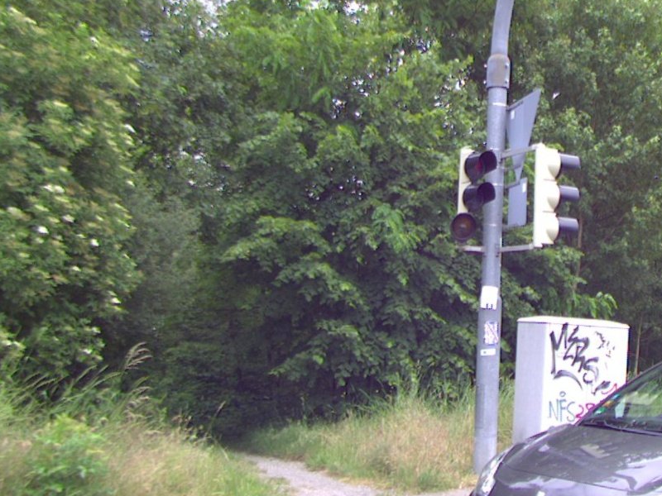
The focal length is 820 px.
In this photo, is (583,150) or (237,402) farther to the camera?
(237,402)

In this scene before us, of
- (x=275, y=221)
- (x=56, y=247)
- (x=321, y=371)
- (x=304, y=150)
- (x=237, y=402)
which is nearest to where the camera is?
(x=56, y=247)

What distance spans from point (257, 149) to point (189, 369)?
14198 mm

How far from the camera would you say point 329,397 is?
39.9 feet

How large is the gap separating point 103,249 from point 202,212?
4.03 metres

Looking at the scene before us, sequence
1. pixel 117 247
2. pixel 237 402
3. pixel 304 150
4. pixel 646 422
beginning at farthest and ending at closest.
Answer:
pixel 237 402
pixel 304 150
pixel 117 247
pixel 646 422

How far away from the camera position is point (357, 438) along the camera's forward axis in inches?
371

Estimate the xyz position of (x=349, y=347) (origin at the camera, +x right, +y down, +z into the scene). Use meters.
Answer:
(0.28, 1.35, 11.53)

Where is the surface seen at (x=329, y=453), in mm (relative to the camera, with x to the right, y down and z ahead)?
(1, 2211, 9112)

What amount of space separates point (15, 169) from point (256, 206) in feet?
13.2

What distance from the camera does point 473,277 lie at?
39.1 ft

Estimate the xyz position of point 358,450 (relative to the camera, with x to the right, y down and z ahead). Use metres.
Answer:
(0.30, 2.09, 8.69)

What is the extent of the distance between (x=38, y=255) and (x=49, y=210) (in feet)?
1.49

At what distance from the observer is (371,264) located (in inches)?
482

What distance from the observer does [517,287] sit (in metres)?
11.7

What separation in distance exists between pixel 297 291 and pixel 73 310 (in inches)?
162

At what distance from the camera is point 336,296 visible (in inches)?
447

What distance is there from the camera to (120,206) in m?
9.91

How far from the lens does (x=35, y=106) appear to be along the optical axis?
8343 millimetres

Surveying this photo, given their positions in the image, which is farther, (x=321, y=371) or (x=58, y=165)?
(x=321, y=371)

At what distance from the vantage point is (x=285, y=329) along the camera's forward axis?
43.3 feet

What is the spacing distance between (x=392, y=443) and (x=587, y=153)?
258 inches

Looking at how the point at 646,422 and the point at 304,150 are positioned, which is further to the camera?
the point at 304,150
